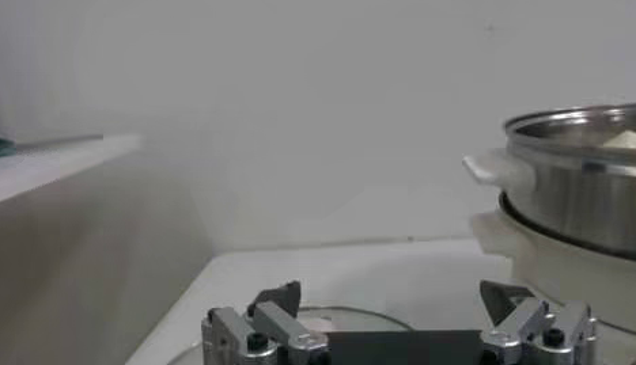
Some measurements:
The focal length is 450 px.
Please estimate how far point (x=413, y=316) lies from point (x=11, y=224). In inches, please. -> 26.8
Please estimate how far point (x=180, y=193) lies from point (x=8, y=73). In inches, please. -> 11.9
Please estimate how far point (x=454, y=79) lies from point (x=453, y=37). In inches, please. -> 2.4
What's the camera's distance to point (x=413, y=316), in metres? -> 0.502
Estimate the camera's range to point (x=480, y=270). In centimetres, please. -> 58.7
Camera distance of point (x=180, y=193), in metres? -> 0.746
